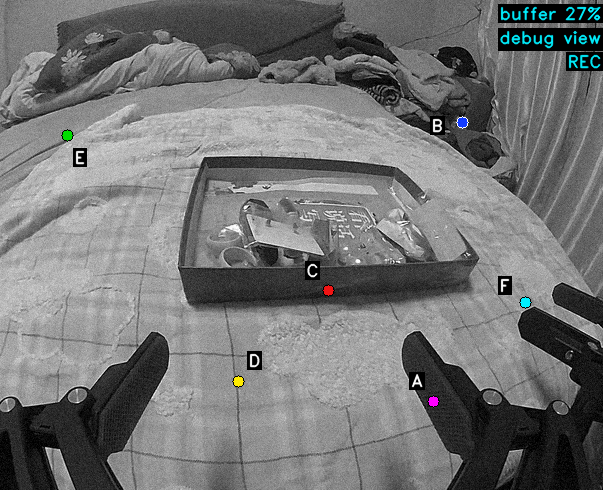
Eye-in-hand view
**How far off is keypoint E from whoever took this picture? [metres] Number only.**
0.596

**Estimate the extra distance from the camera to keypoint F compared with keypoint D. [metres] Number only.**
0.095

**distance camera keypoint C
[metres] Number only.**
0.250

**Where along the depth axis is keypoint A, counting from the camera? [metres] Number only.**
0.079

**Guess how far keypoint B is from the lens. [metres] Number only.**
1.615

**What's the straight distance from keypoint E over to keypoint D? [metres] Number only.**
0.878

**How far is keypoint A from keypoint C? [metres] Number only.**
0.173

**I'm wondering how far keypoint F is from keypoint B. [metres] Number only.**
1.808

